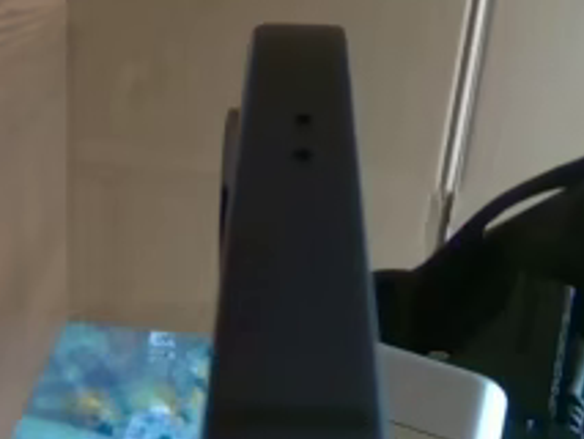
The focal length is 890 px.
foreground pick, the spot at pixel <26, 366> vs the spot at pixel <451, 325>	spot at pixel <451, 325>
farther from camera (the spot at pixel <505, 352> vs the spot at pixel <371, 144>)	spot at pixel <371, 144>
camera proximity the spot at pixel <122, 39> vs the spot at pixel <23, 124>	spot at pixel <23, 124>
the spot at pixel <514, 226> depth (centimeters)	24.1
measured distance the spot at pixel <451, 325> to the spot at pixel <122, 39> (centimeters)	75.3
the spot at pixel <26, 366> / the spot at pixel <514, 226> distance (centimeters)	71.6
